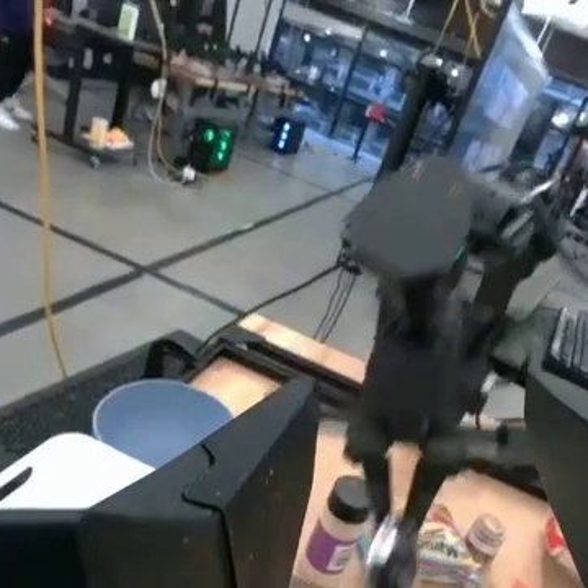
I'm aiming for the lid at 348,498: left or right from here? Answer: left
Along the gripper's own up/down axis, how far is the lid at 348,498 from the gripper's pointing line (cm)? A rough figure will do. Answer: 29 centimetres down
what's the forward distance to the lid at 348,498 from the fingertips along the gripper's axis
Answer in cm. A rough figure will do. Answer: 31 centimetres
